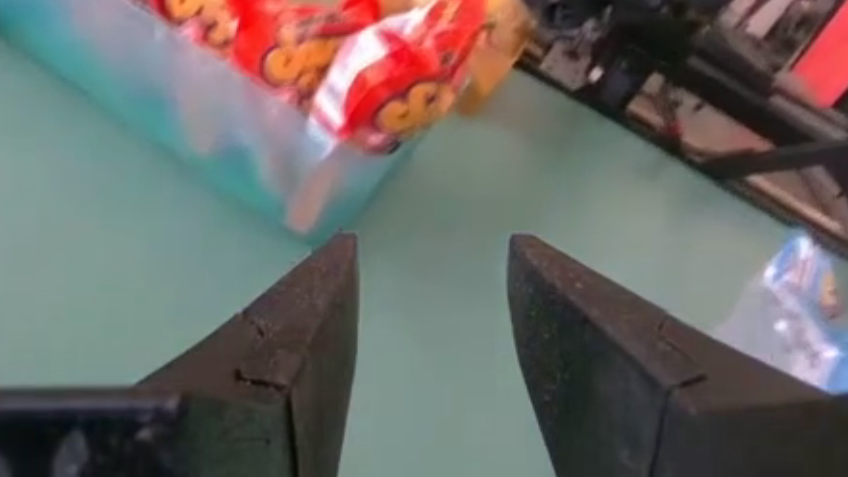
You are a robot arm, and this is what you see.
The distance from the camera to the teal bin at (x=162, y=81) is 12.9 inches.
In the gripper's forward direction, the gap from the tips to the red-orange Maruchan noodle packet at (x=393, y=79) measures 7.0 inches.
